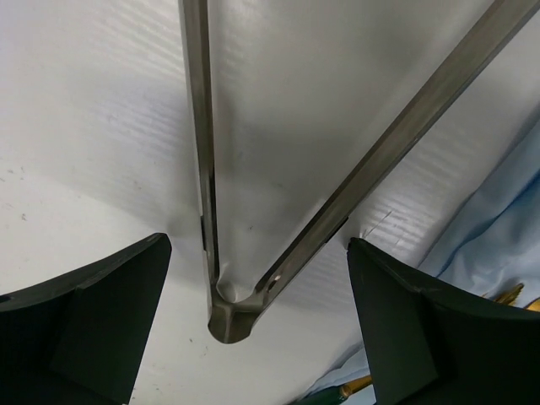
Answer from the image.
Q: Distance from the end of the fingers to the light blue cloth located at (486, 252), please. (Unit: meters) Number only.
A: 0.093
